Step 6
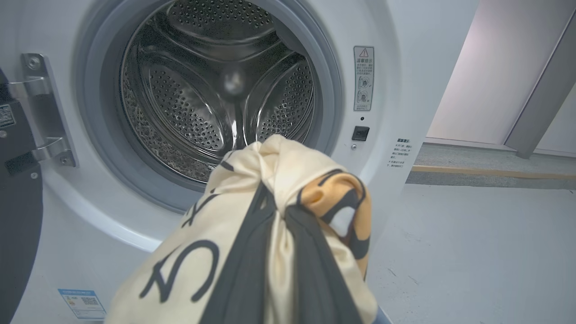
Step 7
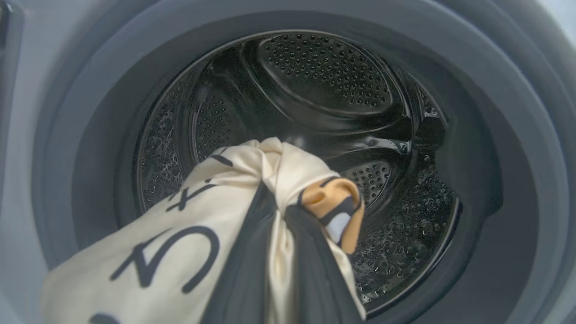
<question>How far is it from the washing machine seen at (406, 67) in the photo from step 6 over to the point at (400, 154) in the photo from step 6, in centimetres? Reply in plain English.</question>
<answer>Around 12.7 cm.</answer>
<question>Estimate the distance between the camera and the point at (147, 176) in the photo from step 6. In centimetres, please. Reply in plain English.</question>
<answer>32.8 cm or so.</answer>
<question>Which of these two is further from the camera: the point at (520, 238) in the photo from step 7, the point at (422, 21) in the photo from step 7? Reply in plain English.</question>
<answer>the point at (520, 238) in the photo from step 7</answer>
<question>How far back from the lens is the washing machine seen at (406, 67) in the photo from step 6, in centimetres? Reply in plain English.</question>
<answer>27.1 cm.</answer>
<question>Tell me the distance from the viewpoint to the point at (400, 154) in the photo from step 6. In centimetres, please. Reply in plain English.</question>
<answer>Estimated at 33.4 cm.</answer>
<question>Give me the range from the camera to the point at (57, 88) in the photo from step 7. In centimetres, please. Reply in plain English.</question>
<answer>The point at (57, 88) in the photo from step 7 sits about 11.3 cm away.</answer>
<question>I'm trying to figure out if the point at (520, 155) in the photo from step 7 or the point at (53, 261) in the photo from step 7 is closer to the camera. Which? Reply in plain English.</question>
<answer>The point at (520, 155) in the photo from step 7 is in front.</answer>
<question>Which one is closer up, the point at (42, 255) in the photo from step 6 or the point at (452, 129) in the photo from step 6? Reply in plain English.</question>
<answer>The nearer one is the point at (42, 255) in the photo from step 6.</answer>
